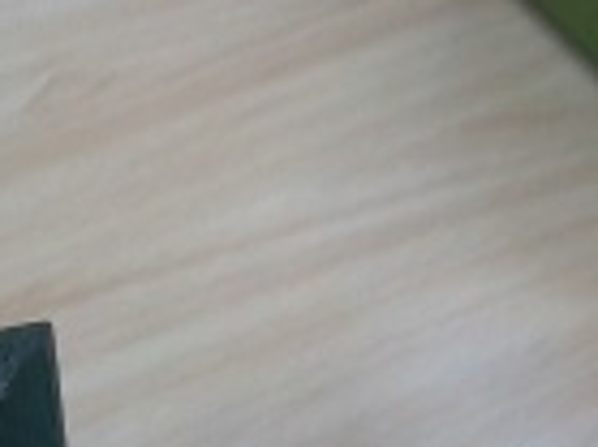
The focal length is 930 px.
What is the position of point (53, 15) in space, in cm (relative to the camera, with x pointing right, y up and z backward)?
(-6.3, 5.3, -25.9)

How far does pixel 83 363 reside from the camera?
0.611 ft

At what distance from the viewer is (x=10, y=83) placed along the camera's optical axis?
9.52 inches

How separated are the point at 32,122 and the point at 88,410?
0.082 metres

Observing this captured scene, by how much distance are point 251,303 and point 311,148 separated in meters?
0.047

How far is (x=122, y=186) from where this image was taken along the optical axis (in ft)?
0.714

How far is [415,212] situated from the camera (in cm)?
21.0

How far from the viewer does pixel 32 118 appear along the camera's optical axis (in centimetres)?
23.4

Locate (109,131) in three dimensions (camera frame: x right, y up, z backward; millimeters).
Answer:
(-44, 21, -230)

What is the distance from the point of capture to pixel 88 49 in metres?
0.250

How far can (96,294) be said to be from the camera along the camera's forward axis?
197 mm

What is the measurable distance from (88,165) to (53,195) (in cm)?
1.1

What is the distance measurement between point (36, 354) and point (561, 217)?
0.482 feet

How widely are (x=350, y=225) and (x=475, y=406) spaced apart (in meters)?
0.052

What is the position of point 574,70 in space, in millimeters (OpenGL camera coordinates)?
(71, 39, -239)

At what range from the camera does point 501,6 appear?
25.7 cm

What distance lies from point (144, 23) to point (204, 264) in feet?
0.275

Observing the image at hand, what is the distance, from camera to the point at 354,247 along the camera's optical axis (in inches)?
8.00
